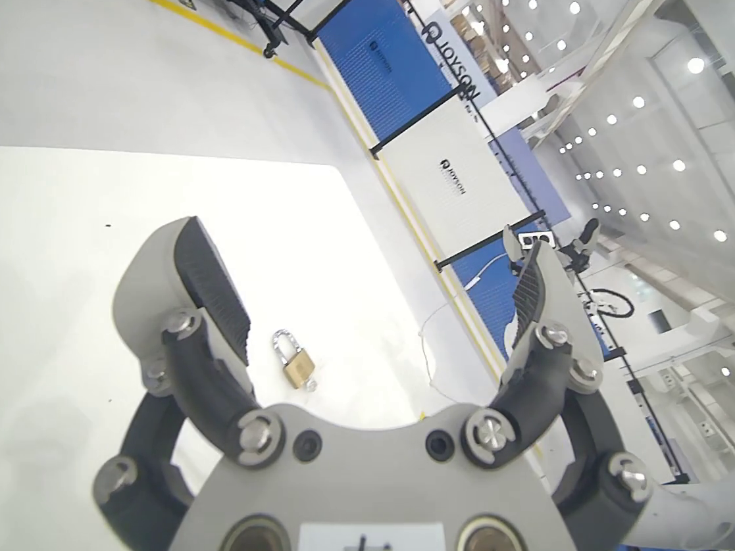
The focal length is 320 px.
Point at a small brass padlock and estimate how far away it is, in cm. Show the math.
Pixel: (298, 369)
Endpoints: (280, 330), (310, 390)
Size in the image = sqrt((310 - 280)^2 + (390 - 330)^2) = 67 px
Actual size ≈ 9.4 cm
Depth = focal length * actual size / size in the image = 320 * 9.4 / 67 = 44.9 cm
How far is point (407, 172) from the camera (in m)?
3.179
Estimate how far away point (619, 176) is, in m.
10.414
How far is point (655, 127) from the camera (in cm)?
821.3
